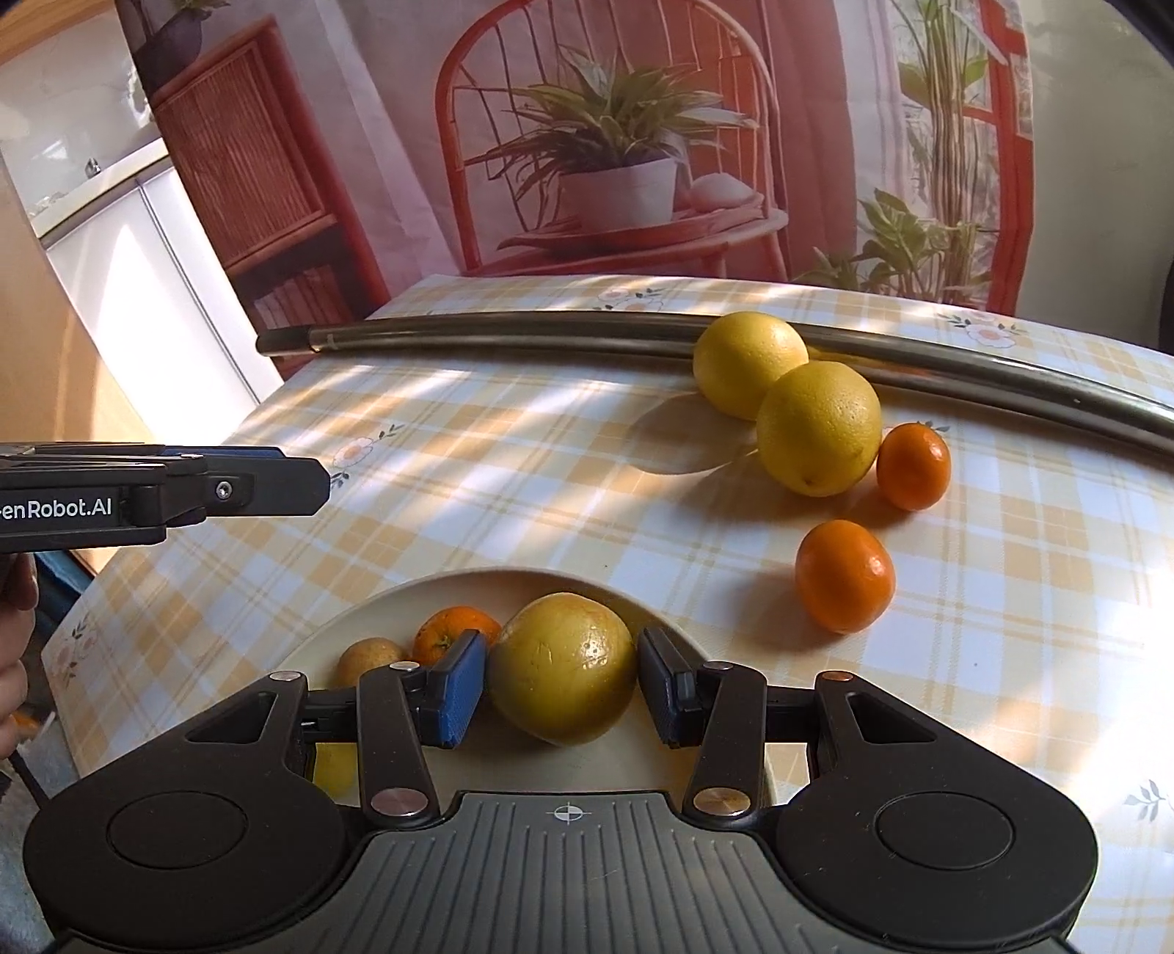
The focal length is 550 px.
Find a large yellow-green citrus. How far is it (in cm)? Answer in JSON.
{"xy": [563, 666], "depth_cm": 12.0}
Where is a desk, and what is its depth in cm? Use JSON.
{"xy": [514, 470], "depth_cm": 28.6}
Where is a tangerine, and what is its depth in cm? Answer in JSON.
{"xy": [846, 577], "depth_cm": 16.1}
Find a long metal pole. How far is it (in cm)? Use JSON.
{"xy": [514, 329], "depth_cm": 36.4}
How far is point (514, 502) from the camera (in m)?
0.269
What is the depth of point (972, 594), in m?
0.166
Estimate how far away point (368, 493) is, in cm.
30.7
